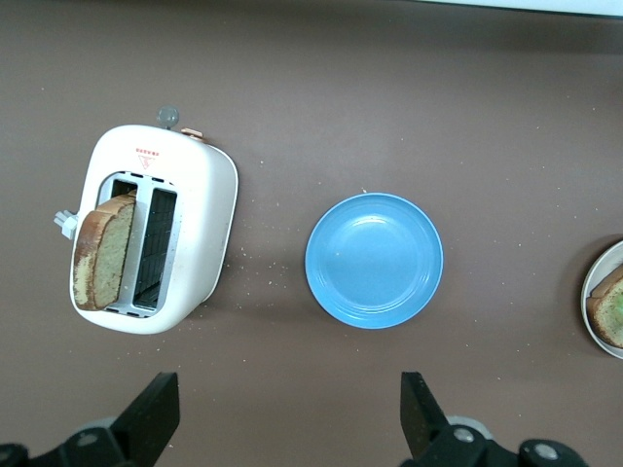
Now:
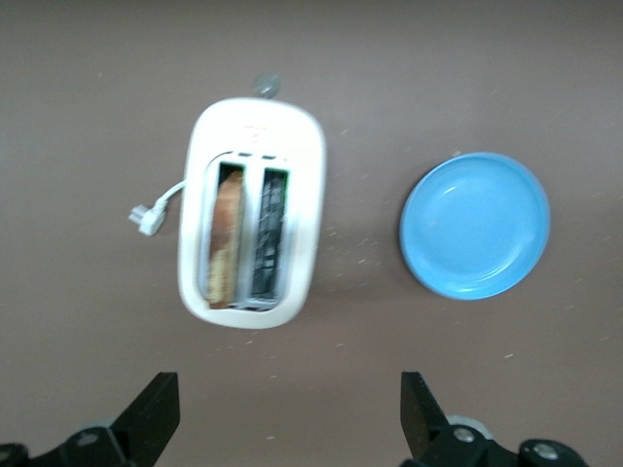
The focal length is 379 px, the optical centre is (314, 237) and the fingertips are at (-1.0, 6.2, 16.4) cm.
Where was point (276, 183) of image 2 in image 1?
[171, 202]
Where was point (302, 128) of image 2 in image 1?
[191, 156]
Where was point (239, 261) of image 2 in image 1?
[124, 270]
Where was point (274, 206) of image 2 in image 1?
[168, 223]
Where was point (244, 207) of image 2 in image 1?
[134, 221]
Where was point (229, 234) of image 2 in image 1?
[98, 243]
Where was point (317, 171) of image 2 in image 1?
[204, 196]
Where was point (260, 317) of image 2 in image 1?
[138, 323]
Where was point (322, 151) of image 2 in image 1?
[212, 178]
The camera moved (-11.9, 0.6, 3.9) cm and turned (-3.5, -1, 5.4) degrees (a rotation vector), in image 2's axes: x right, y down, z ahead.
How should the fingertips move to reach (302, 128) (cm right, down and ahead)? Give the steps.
Match in image 1: (191, 156)
Lens distortion: small
Without the rotation = (191, 156) rotated by (3.5, 1, -5.4) degrees = (188, 144)
Shift in x = 188 - 302 = -114 px
Pixels from centre = 188 - 314 = -126 px
Depth = (focal length · move right - pixels from centre · move ahead) / shift = (379 · (-11.9) - (-126) · 3.9) / (-114) = (-4510.1 - (-491.4)) / (-114) = -4018.7 / (-114) = 35.3 cm
Right of the camera = (x - centre x) · depth / focal length = (302 - 314) · 35.3 / 379 = -1.1 cm
Down from the camera = (y - centre y) · depth / focal length = (128 - 237) · 35.3 / 379 = -10.2 cm
Offset = (right, down, depth) - fingertips = (-1.1, -10.2, 35.3) - (-1.0, 6.2, 16.4) = (-0.1, -16.4, 18.9) cm
Between the fingers? no
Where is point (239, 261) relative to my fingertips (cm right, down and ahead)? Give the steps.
Match in image 1: (124, 270)
Lens distortion: small
Without the rotation = (124, 270) rotated by (3.5, 1, -5.4) degrees = (136, 264)
Shift in x = 136 - 239 = -103 px
Pixels from centre = 136 - 314 = -178 px
Depth = (focal length · move right - pixels from centre · move ahead) / shift = (379 · (-11.9) - (-178) · 3.9) / (-103) = (-4510.1 - (-694.2)) / (-103) = -3815.9 / (-103) = 37.0 cm
Right of the camera = (x - centre x) · depth / focal length = (239 - 314) · 37.0 / 379 = -7.3 cm
Down from the camera = (y - centre y) · depth / focal length = (261 - 237) · 37.0 / 379 = 2.3 cm
Offset = (right, down, depth) - fingertips = (-7.3, 2.3, 37.0) - (-1.0, 6.2, 16.4) = (-6.3, -3.9, 20.6) cm
Between the fingers? no
